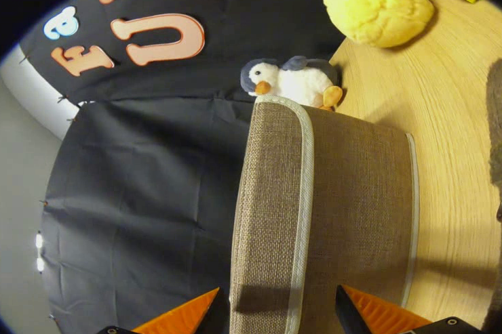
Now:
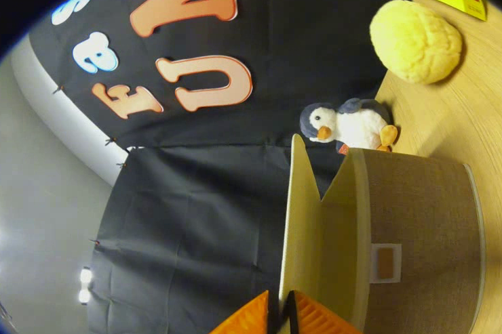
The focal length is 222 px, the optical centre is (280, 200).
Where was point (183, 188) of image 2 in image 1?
[128, 142]
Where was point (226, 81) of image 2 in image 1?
[178, 37]
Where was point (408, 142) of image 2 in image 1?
[351, 105]
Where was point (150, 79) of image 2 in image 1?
[104, 38]
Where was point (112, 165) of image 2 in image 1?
[63, 121]
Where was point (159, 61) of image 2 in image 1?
[114, 21]
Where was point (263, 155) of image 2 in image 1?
[210, 108]
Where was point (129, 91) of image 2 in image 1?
[83, 50]
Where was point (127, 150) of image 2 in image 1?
[78, 105]
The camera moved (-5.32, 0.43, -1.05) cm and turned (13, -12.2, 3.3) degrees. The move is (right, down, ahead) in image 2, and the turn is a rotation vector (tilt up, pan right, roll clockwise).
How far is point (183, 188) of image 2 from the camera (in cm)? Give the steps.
In image 1: (128, 142)
Lens distortion: too large to triangulate
Depth by eye ≈ 107.6 cm
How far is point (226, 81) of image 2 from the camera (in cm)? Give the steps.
In image 1: (178, 37)
Lens distortion: too large to triangulate
Depth by eye ≈ 64.7 cm
